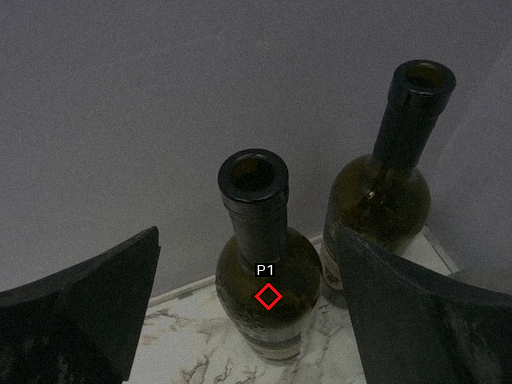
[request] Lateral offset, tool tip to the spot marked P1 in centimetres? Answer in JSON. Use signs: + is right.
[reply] {"right_cm": 1.2}
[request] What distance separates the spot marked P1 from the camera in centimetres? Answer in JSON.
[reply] {"value_cm": 18.9}
